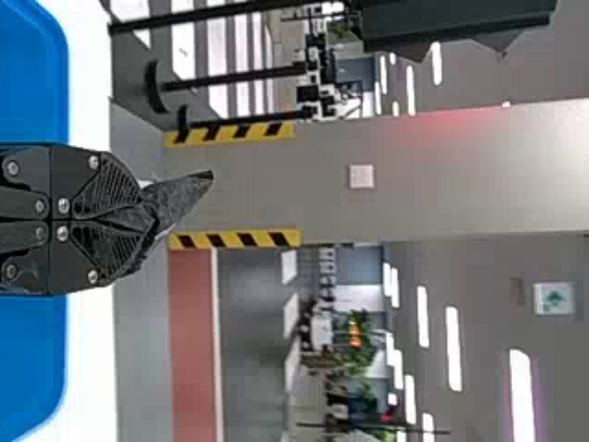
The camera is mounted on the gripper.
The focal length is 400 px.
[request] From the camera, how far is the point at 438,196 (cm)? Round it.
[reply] 219 cm
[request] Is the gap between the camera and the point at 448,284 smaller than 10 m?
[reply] Yes
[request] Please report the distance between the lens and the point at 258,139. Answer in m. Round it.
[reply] 2.33 m
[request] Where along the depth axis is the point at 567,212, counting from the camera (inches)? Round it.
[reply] 83 in
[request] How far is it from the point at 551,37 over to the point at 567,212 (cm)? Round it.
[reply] 183 cm
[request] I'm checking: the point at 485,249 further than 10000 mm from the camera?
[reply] No
